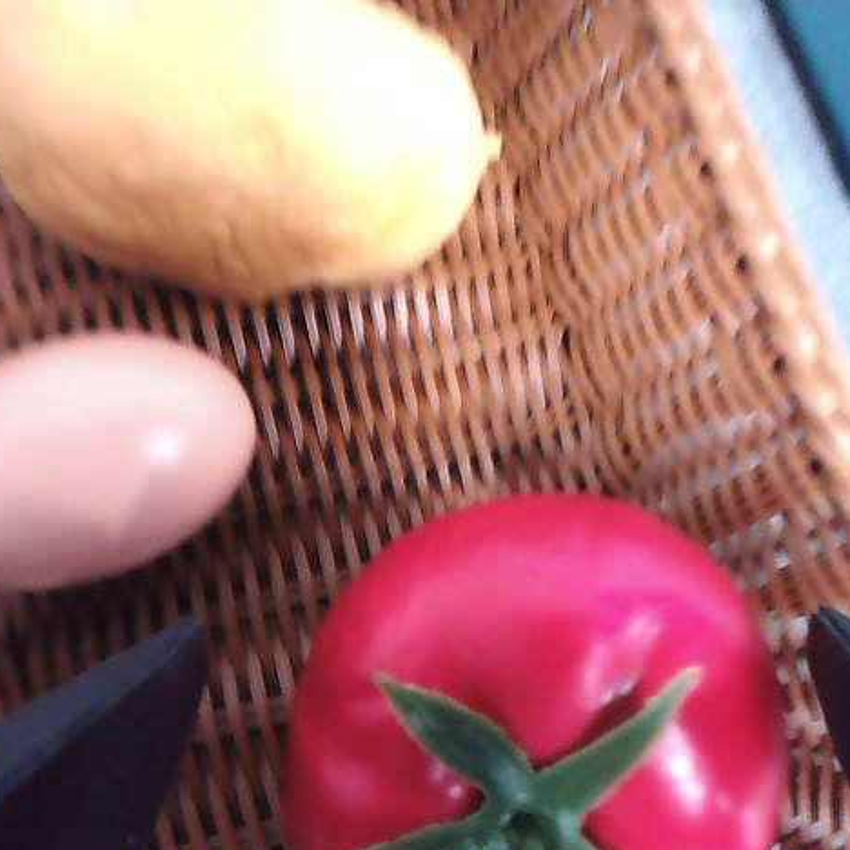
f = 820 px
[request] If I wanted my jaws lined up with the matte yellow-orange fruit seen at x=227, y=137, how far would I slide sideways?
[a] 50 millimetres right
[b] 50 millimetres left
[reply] b
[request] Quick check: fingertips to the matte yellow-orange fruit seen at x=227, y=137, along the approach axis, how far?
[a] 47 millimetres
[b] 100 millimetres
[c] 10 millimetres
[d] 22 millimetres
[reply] a
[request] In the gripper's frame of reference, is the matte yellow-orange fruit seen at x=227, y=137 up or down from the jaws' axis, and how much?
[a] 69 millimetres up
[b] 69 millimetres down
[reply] a
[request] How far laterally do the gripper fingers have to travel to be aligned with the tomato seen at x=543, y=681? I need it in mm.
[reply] 3 millimetres right
